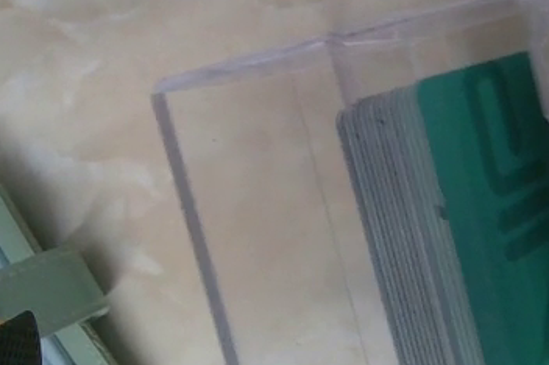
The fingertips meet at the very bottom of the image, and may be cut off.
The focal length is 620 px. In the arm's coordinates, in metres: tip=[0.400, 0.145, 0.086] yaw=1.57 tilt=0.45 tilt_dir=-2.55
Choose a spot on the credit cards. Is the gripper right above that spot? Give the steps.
Credit cards: at (513, 240)
Where the gripper would land: (399, 227)
Offset right in the picture ≈ 0.028 m
Offset up in the picture ≈ 0.011 m (as if seen from straight overhead; perspective puts the point's pixel below the landing spot)
Picture right, in the arm's axes = (cos(yaw), sin(yaw)) = (cos(1.57), sin(1.57)) = (0.001, 1.000)
Picture up, in the arm's axes = (-sin(yaw), cos(yaw)) = (-1.000, 0.001)
Move = offset right × picture right + offset up × picture up = 0.028 × (0.001, 1.000) + 0.011 × (-1.000, 0.001) = (-0.011, 0.028) m
Goal = tip + move = (0.400, 0.145) + (-0.011, 0.028) = (0.389, 0.173) m
Distance to move = √((-0.011)² + 0.028²) = 0.030 m
Lined up (within 0.02 m)? 0.030 ≥ 0.02, so no
